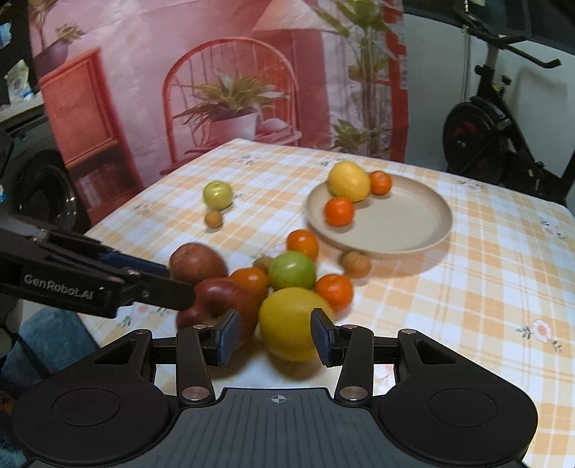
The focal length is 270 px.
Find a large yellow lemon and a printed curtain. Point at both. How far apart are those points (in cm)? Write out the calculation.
Large yellow lemon: at (293, 322), depth: about 18.4 cm
Printed curtain: at (216, 90), depth: about 65.4 cm
Gap across the image: about 54.1 cm
Depth gap = 65.4 - 18.4 = 47.0 cm
Distance = sqrt(gap across the image^2 + depth gap^2) = sqrt(54.1^2 + 47.0^2) = 71.7 cm
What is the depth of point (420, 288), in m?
0.243
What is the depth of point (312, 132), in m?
0.845
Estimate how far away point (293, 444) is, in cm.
4.1
